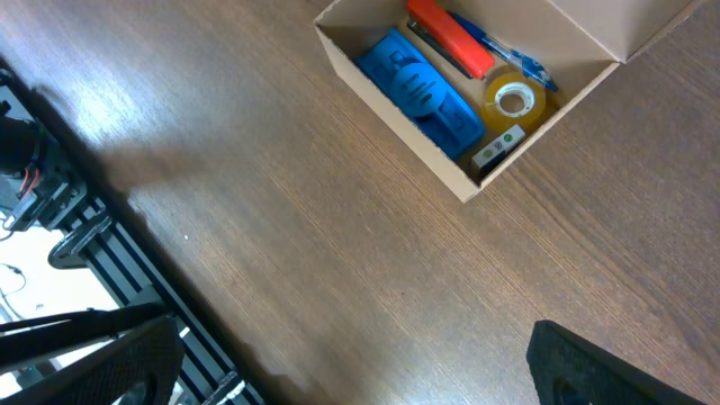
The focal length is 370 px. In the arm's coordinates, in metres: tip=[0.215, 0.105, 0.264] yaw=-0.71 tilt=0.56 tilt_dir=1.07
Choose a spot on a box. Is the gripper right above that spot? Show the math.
Box: pixel (583, 35)
Spot straight below the gripper: (394, 267)
Gap right in the picture: about 0.144 m
Gap up in the picture: about 0.176 m
Picture right, in the arm's axes = (cos(yaw), sin(yaw)) = (cos(-0.71), sin(-0.71)) = (0.758, -0.652)
Picture up, in the arm's axes = (-sin(yaw), cos(yaw)) = (0.652, 0.758)
Move = gap right * picture right + gap up * picture up = 0.144 * (0.758, -0.652) + 0.176 * (0.652, 0.758) = (0.224, 0.040) m
New position = tip + move = (0.215, 0.105) + (0.224, 0.040) = (0.439, 0.145) m
Length of the move = sqrt(0.224^2 + 0.040^2) = 0.228 m
Lined up (within 0.02 m)? 0.228 >= 0.02, so no
